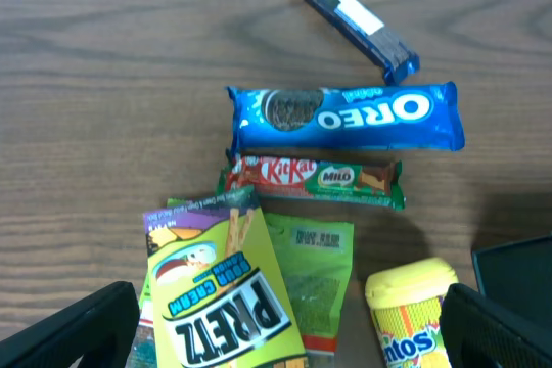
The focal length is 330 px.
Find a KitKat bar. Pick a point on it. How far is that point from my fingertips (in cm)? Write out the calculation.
Where the fingertips would meet: pixel (284, 302), depth ≈ 9.5 cm
KitKat bar: pixel (285, 178), depth ≈ 24.4 cm
Forward = object depth - fingertip depth = 24.4 - 9.5 = 14.9 cm
Right of the fingertips ≈ 0.0 cm
Down from the fingertips ≈ -3.8 cm
Straight-line distance = √(forward² + right² + down²) = √(14.9² + 0.0² + (-3.8)²) = 15.4 cm
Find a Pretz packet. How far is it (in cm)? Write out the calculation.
Pixel: (226, 326)
Edges: (152, 290), (280, 276)
Size in the image = √((280 - 152)² + (290 - 276)²) = 129 px
Physical size ≈ 7.8 cm
Distance = focal length · physical size / size in the image = 330 · 7.8 / 129 = 20.0 cm
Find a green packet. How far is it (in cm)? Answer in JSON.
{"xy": [312, 243], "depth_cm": 24.5}
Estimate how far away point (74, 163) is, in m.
0.267
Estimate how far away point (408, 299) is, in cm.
18.8
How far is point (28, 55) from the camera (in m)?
0.302
